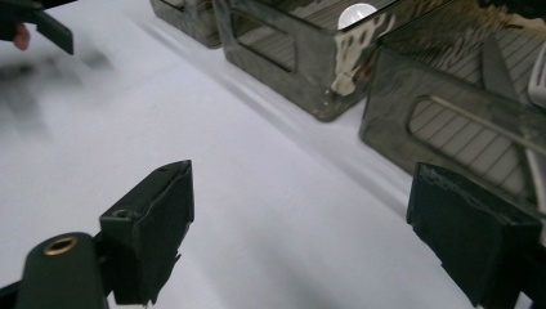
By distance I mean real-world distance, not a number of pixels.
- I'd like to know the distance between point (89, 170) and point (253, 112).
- 136mm
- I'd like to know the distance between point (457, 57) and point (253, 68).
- 191mm
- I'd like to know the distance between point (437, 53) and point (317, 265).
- 189mm
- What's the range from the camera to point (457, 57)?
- 259mm
